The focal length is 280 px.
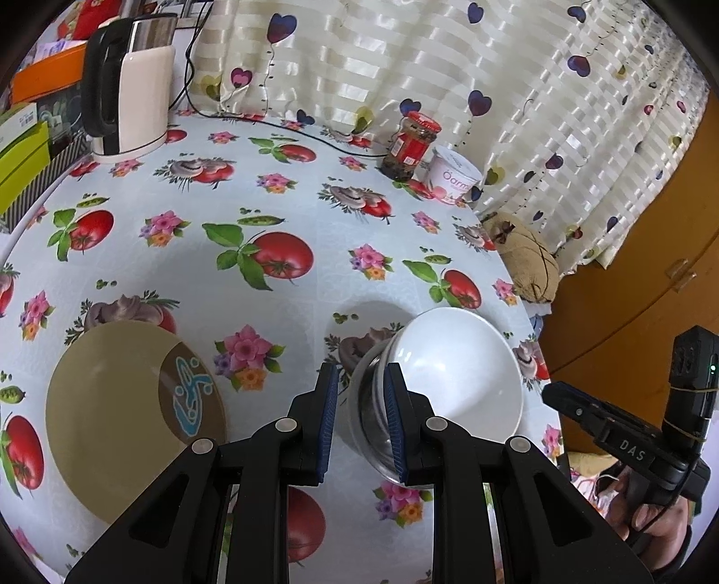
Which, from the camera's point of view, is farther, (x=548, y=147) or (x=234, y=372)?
(x=548, y=147)

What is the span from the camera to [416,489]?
193mm

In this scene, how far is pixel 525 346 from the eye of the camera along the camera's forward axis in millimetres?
356

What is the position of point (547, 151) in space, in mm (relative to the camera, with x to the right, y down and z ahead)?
(481, -380, 500)

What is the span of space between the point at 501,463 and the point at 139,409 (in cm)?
20.3

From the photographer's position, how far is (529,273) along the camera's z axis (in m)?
0.610

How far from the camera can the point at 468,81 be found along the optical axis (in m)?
0.426

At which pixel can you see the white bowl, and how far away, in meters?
(468, 364), 0.199 meters

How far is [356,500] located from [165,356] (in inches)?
6.94

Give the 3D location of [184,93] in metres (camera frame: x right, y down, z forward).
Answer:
(-0.354, -0.424, 0.357)

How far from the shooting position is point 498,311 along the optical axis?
37.4cm

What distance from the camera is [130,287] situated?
7.55 inches

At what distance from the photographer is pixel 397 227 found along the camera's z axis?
1.277 feet

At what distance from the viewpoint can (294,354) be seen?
226 mm

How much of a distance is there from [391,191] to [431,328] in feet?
1.104

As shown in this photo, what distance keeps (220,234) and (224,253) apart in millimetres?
27

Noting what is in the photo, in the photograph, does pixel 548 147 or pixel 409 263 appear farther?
pixel 548 147

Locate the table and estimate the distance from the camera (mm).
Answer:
(288, 189), 348 mm

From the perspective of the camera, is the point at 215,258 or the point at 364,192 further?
the point at 364,192
